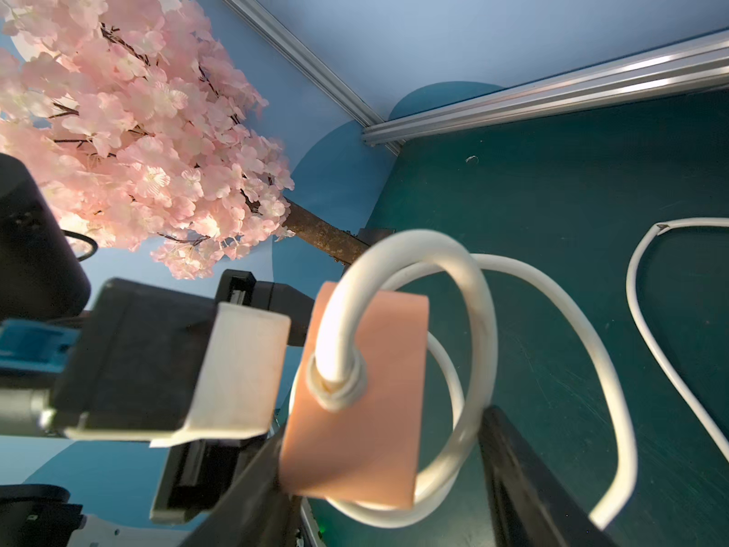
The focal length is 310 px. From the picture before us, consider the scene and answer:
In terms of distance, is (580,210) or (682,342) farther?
(580,210)

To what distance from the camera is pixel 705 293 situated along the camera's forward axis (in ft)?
0.83

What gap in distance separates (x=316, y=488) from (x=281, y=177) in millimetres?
554

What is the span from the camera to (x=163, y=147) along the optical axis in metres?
0.42

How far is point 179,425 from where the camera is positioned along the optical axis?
0.08 metres

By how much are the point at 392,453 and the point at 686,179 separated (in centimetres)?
41.9

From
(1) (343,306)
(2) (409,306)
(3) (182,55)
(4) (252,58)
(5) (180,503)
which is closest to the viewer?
(1) (343,306)

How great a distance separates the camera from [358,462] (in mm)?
74

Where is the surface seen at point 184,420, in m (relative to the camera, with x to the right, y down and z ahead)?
(-0.044, 0.033, 0.081)

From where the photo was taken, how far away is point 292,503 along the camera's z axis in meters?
0.09

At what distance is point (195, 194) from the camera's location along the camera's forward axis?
446 millimetres

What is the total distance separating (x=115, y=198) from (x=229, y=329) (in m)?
0.43

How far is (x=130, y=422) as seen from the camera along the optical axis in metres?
0.08

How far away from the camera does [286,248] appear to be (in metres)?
0.77

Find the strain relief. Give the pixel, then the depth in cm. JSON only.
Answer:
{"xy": [336, 384], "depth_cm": 7.4}

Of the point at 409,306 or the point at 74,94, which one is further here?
the point at 74,94

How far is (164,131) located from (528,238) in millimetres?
516

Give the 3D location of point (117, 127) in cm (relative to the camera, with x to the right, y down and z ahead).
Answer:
(-29.6, -16.4, 38.9)
